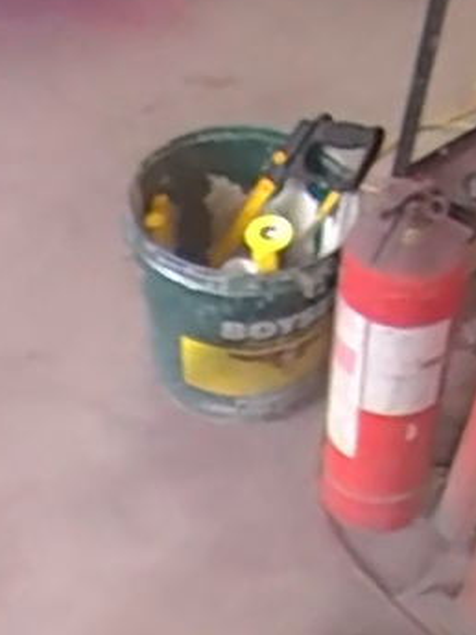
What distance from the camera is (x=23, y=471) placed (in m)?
1.362

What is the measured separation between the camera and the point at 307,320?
1.309m

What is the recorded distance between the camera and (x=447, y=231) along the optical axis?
3.684ft

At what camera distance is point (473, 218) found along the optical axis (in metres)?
1.210

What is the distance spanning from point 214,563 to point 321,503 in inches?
6.16

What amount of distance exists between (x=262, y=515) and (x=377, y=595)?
171mm

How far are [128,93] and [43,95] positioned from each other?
0.522 ft

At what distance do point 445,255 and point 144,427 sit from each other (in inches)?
19.97

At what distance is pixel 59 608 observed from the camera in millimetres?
1235

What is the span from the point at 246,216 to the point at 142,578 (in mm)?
528

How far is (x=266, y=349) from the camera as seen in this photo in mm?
1337

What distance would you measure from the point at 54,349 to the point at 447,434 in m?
0.567

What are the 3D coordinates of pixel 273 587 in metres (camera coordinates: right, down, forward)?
(0.043, 0.330, 1.264)

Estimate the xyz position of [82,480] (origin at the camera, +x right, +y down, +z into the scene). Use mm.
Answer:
(-204, 214, 1348)

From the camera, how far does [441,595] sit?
123.0cm

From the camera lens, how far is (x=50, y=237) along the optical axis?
1636 millimetres

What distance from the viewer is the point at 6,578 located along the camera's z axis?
1.265 meters

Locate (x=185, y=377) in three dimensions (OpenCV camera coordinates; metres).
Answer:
(-0.071, 0.081, 1.393)
